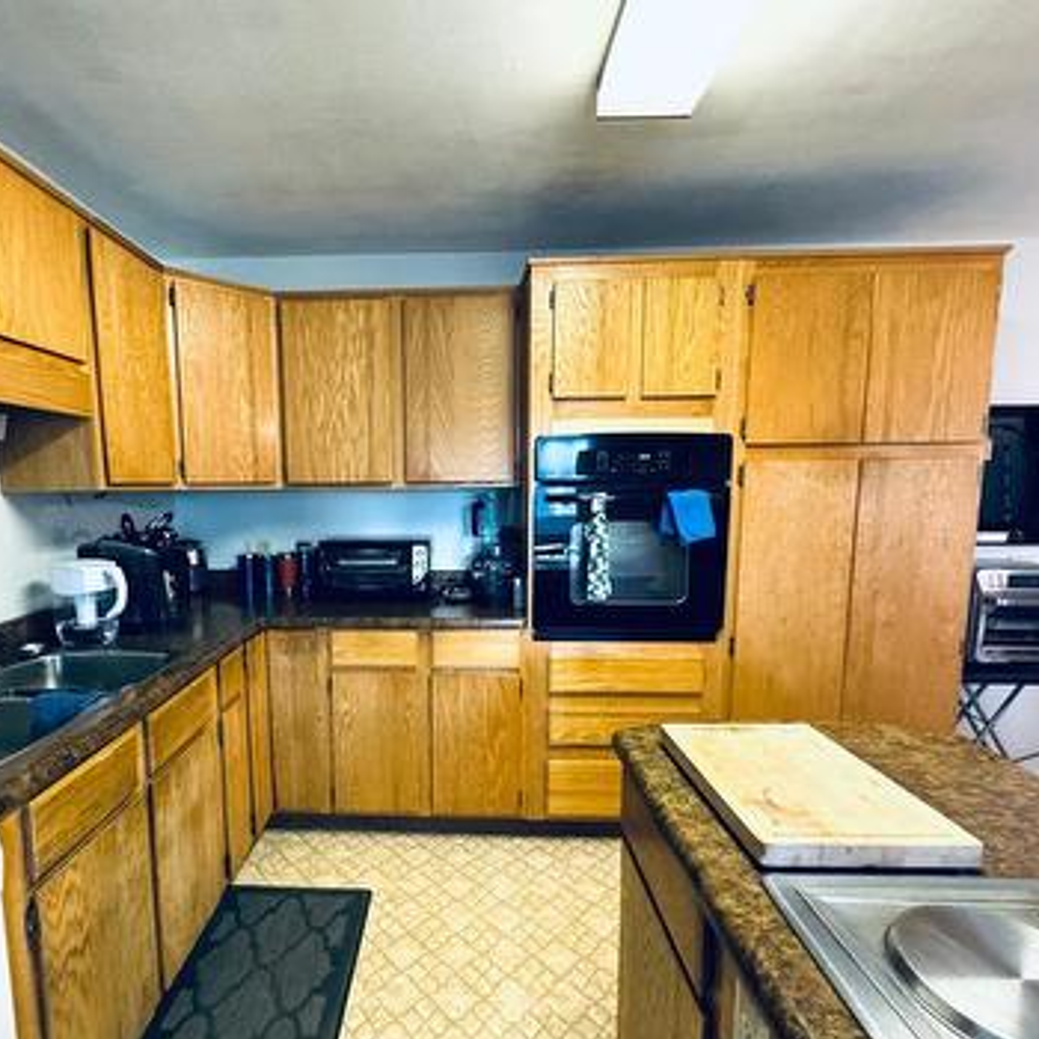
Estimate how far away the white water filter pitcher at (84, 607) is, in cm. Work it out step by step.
Edges: (88, 558), (88, 646)
True size ≈ 29.0 cm
Size in the image = 646 - 558 = 88 px
Focal length ≈ 600 px
Distance = focal length · true size / size in the image = 600 · 29.0 / 88 = 197.7 cm
